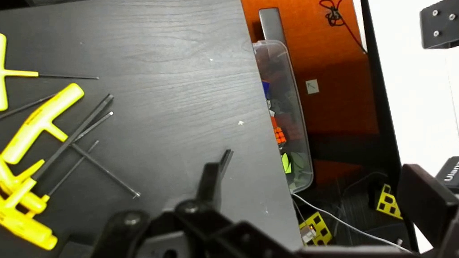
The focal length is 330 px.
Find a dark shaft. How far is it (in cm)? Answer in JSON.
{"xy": [100, 107], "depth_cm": 37.4}
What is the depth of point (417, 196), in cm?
14.1
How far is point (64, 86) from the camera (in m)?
0.37
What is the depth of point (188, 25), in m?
0.41
